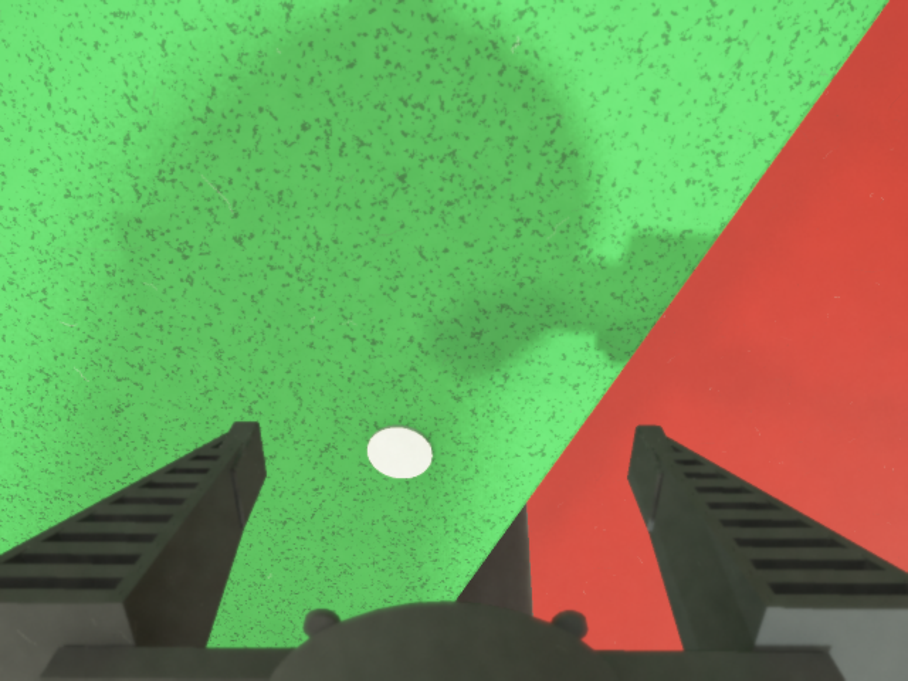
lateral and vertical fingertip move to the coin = Left 0.8 inches, down 1.9 inches
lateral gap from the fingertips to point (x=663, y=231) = Right 2.6 inches
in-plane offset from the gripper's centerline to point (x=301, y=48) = Left 1.6 inches, up 3.6 inches
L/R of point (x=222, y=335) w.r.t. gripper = Left
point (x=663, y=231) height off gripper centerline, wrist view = Up 1.6 inches
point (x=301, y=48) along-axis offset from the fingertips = 2.4 inches
